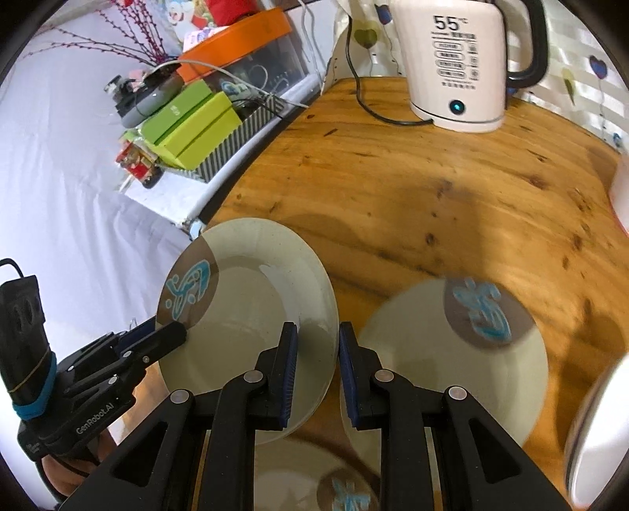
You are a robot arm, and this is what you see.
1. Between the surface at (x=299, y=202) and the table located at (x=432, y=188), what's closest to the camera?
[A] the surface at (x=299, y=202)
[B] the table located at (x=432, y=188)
[B] the table located at (x=432, y=188)
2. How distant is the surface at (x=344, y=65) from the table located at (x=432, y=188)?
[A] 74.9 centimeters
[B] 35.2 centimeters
[B] 35.2 centimeters
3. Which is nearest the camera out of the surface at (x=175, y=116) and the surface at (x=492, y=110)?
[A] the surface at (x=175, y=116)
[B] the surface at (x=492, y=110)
[B] the surface at (x=492, y=110)
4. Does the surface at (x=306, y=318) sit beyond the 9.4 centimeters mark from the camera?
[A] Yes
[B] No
[A] Yes
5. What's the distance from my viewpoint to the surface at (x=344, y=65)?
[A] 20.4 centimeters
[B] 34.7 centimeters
[B] 34.7 centimeters
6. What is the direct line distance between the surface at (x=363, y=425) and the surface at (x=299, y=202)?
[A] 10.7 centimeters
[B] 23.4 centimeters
[B] 23.4 centimeters
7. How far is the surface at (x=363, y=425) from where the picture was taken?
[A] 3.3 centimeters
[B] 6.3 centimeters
[B] 6.3 centimeters
